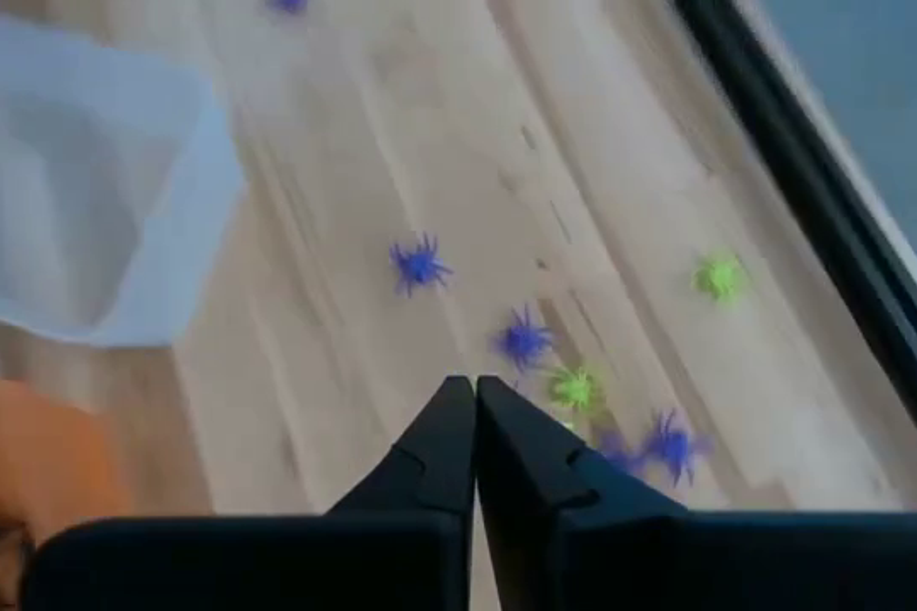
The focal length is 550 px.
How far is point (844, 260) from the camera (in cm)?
26.4
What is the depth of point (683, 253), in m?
0.274
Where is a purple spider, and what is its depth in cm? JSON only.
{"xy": [421, 270], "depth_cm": 27.6}
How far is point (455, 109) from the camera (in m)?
0.295
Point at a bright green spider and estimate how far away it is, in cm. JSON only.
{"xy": [719, 274], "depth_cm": 27.0}
